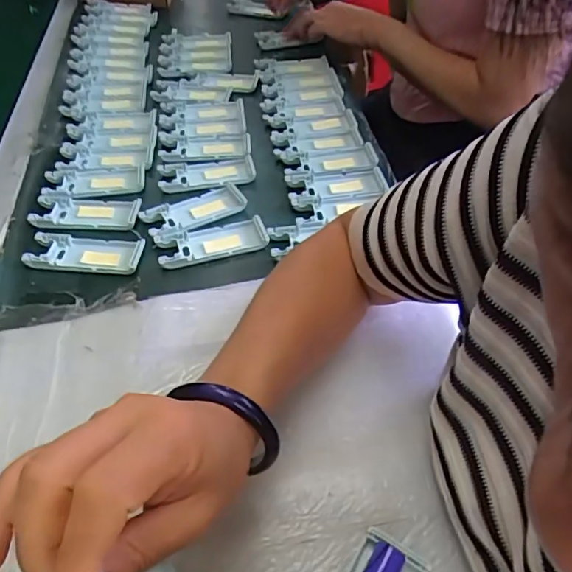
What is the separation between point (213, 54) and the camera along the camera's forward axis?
76.4 cm

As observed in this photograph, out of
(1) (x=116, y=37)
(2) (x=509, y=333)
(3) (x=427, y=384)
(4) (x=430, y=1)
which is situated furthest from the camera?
(1) (x=116, y=37)

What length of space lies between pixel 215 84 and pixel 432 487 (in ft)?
1.922

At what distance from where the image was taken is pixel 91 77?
0.703 meters

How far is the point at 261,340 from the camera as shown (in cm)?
30.9

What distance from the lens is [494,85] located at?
0.632 metres

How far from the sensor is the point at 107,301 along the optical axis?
444 mm

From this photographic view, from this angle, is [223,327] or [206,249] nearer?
[223,327]

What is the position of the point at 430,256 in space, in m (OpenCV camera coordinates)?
(0.085, -0.017, 0.299)

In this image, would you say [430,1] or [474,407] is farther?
[430,1]

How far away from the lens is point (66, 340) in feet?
1.349

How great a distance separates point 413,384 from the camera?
38.1cm

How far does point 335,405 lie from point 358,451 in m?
0.036

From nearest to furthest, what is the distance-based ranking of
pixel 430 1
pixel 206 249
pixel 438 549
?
pixel 438 549 < pixel 206 249 < pixel 430 1

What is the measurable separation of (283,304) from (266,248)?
16.5 centimetres

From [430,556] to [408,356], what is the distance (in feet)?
0.469

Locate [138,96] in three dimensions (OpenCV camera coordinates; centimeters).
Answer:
(-19.6, -25.3, 68.4)

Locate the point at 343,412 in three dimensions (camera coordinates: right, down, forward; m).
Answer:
(0.040, 0.089, 0.362)

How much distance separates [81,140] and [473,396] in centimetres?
53.1

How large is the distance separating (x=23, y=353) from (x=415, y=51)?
640 mm

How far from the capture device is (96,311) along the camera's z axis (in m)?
0.434

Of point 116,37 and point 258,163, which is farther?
point 116,37

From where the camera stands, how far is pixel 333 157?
58.9cm
